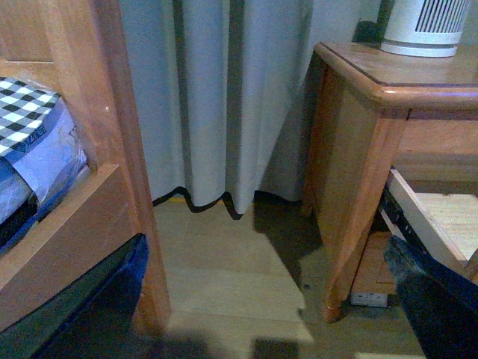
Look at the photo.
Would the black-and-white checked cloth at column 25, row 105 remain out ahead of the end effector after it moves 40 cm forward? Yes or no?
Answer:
no
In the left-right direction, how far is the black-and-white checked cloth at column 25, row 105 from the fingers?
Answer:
Should be 22.8 cm left.
